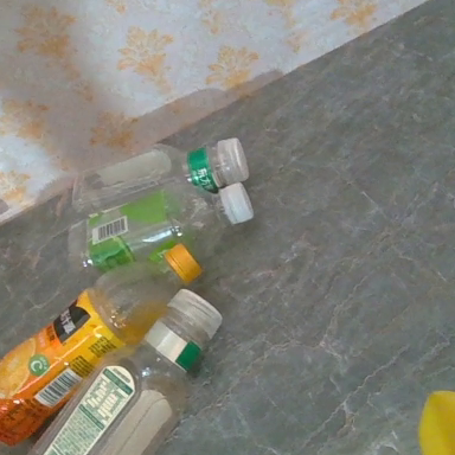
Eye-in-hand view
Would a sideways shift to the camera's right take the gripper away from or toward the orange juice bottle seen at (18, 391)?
away from

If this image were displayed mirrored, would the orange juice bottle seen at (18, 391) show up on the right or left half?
right

